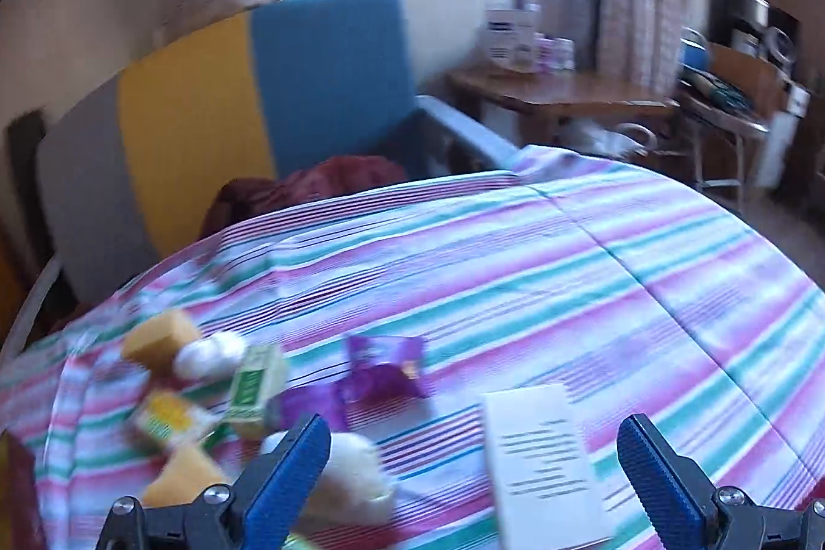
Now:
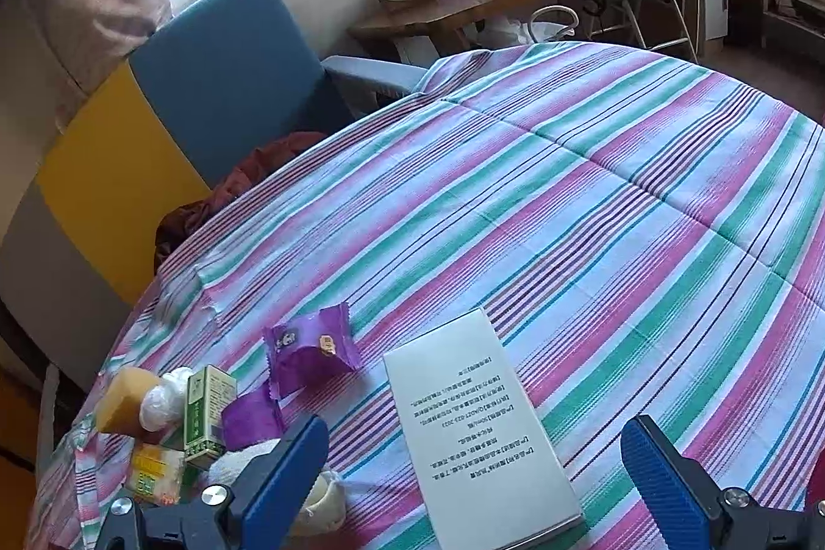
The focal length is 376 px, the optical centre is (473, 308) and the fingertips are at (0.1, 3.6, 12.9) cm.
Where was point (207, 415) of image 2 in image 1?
[265, 388]
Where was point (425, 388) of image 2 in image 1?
[514, 427]
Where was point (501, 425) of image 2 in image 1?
[568, 467]
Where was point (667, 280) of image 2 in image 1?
[683, 399]
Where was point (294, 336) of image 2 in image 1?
[381, 351]
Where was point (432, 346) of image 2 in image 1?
[523, 399]
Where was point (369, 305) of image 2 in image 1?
[443, 348]
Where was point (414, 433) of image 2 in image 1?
[500, 459]
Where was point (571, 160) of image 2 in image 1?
[629, 283]
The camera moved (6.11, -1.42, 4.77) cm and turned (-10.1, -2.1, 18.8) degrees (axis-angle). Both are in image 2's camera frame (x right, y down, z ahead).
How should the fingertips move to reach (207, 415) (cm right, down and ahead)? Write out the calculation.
Same point in image 1: (265, 388)
Lens distortion: too large to triangulate
Depth by eye ≈ 20.3 cm
Right of the camera ≈ -18.3 cm
Down from the camera ≈ 7.4 cm
From the fingertips = (right, down, depth) - fingertips = (-18.3, 7.4, 20.3) - (0.1, 3.6, 12.9) = (-18.4, 3.8, 7.4) cm
Between the fingers? no
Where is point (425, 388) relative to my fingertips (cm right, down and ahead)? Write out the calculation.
Same point in image 1: (514, 427)
Lens distortion: small
With the camera's turn undone = (514, 427) rotated by (10.1, 2.1, -18.8) degrees = (551, 338)
Parallax in x = 551 - 425 = 126 px
Pixels from centre = 551 - 473 = 78 px
Depth = (focal length · move right - pixels from centre · move ahead) / parallax = (376 · 6.11 - 78 · 4.77) / 126 = (2297.36 - 372.06) / 126 = 1925.3 / 126 = 15.3 cm
Right of the camera = (x - centre x) · depth / focal length = (425 - 473) · 15.3 / 376 = -2.0 cm
Down from the camera = (y - centre y) · depth / focal length = (388 - 308) · 15.3 / 376 = 3.3 cm
From the fingertips = (right, down, depth) - fingertips = (-2.0, 3.3, 15.3) - (0.1, 3.6, 12.9) = (-2.1, -0.3, 2.4) cm
Between the fingers? no
